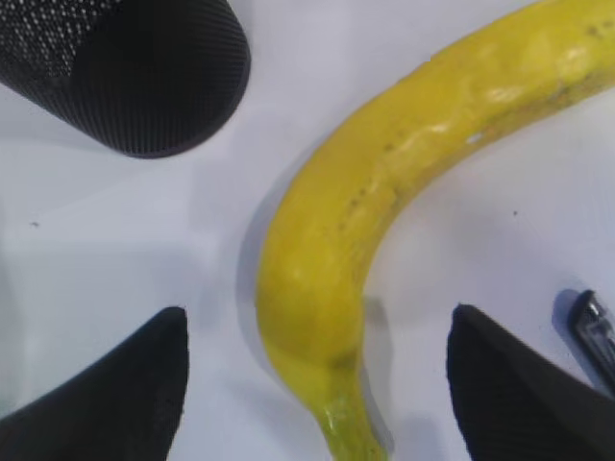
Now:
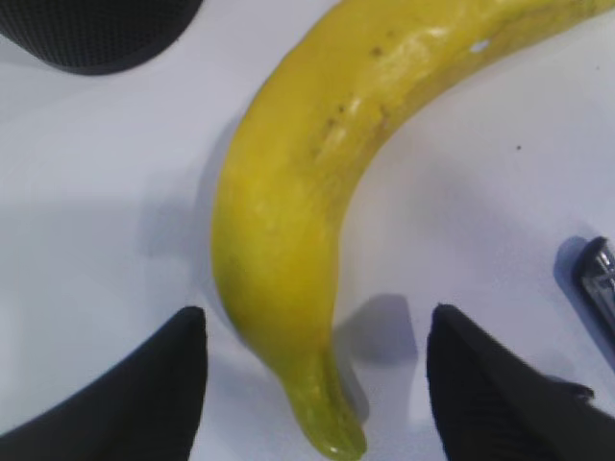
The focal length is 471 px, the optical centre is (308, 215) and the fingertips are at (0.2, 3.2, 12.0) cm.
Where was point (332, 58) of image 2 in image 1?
[353, 152]
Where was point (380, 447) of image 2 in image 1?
out of view
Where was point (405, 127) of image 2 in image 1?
[416, 198]
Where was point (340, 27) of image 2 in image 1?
[359, 128]
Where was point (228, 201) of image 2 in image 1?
[270, 268]
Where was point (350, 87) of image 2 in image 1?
[369, 175]
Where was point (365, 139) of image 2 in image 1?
[383, 214]
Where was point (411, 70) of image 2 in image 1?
[418, 159]
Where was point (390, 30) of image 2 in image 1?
[399, 130]
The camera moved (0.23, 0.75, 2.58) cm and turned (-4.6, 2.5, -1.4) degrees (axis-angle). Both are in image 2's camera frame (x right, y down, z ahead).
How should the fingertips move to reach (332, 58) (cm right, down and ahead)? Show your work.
Match in image 1: (353, 152)
Lens distortion: small
Without the rotation = (353, 152) rotated by (4.6, -2.5, 1.4) degrees = (335, 114)
Parallax in y = 114 - 58 = 56 px
Pixels from centre = 114 - 215 = -101 px
Depth = (focal length * move down - pixels from centre * move ahead) / parallax = (471 * 0.75 - (-101) * 2.58) / 56 = (353.25 - (-260.58)) / 56 = 613.83 / 56 = 11.0 cm
Right of the camera = (x - centre x) * depth / focal length = (332 - 308) * 11.0 / 471 = 0.6 cm
Down from the camera = (y - centre y) * depth / focal length = (58 - 215) * 11.0 / 471 = -3.7 cm
From the fingertips = (right, down, depth) - fingertips = (0.6, -3.7, 11.0) - (0.2, 3.2, 12.0) = (0.4, -6.9, -1.0) cm
Would closing now pinch that exact spot? no
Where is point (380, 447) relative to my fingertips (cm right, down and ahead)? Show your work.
Match in image 1: out of view, so can't triangulate
Depth ≈ 13.3 cm
Right of the camera = (x - centre x) * depth / focal length = (380 - 308) * 13.3 / 471 = 2.0 cm
Down from the camera = (y - centre y) * depth / focal length = (447 - 215) * 13.3 / 471 = 6.6 cm
From the fingertips = (right, down, depth) - fingertips = (2.0, 6.6, 13.3) - (0.2, 3.2, 12.0) = (1.8, 3.4, 1.3) cm
Would closing now pinch that exact spot? no
